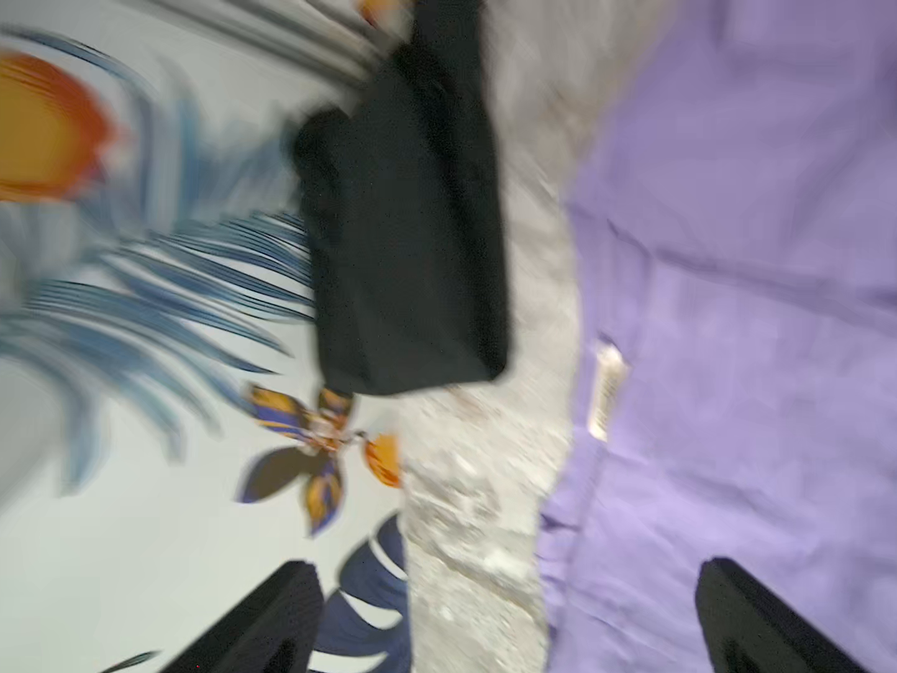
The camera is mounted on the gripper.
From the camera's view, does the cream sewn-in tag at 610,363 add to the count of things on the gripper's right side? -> yes
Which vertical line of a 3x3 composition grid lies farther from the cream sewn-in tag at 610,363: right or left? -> left
